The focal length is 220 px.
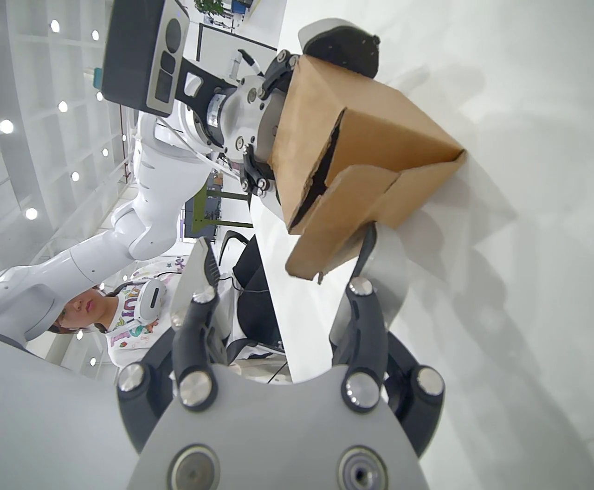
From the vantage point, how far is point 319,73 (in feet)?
0.374

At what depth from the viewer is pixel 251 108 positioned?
0.568ft

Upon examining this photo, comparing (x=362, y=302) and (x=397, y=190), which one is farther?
(x=397, y=190)

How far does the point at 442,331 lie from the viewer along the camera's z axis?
0.412ft

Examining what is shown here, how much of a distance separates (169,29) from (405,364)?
0.200 m

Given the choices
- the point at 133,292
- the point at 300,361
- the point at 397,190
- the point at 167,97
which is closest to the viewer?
the point at 397,190

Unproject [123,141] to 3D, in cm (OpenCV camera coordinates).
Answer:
(-448.3, -240.6, 561.1)

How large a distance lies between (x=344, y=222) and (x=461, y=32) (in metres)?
0.140

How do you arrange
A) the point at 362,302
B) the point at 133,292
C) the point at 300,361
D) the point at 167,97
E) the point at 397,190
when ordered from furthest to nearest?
the point at 133,292 > the point at 300,361 > the point at 167,97 > the point at 397,190 > the point at 362,302

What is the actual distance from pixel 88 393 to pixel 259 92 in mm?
501

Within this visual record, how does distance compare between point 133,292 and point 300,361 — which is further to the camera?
point 133,292

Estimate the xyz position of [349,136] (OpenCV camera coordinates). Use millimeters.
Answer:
(26, -45, 102)

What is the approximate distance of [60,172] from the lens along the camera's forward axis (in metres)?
4.153

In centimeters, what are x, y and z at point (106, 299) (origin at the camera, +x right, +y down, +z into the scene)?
(-64.7, 23.1, 73.4)

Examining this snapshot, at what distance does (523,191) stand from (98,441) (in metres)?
0.539

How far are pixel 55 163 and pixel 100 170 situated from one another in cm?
135.7

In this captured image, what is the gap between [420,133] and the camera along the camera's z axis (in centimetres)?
10.6

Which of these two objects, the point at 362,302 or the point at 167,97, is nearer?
the point at 362,302

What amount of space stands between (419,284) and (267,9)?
3.346 meters

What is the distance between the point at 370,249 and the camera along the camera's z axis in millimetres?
93

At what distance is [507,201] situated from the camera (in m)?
0.100

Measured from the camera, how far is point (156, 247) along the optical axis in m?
0.436

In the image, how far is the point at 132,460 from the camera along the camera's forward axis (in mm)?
282
